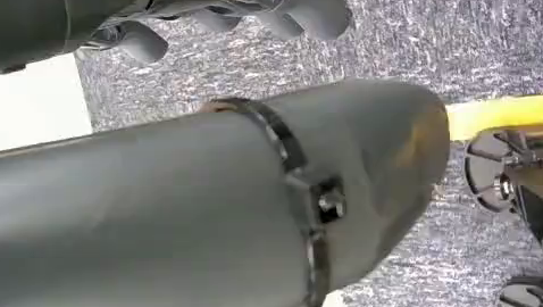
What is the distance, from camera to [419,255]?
2.088ft

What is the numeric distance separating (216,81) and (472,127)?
0.368 meters

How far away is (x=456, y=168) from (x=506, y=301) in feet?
0.519

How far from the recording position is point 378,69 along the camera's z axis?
1.968ft

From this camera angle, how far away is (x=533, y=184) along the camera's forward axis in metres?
0.418

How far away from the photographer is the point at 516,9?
50.2 centimetres

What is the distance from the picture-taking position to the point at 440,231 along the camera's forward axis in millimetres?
614

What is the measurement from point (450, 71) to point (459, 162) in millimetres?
102

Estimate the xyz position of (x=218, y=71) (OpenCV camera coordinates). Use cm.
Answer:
(-8.1, -12.5, 74.5)

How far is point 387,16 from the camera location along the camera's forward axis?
578mm

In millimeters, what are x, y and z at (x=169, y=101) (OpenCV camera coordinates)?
(-173, -87, 822)

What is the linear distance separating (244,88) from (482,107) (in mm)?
319

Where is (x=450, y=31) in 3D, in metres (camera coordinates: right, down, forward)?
(0.187, -0.129, 0.542)

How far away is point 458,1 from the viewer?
53.1 cm

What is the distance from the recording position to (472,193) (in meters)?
0.564

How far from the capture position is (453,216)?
0.600 meters
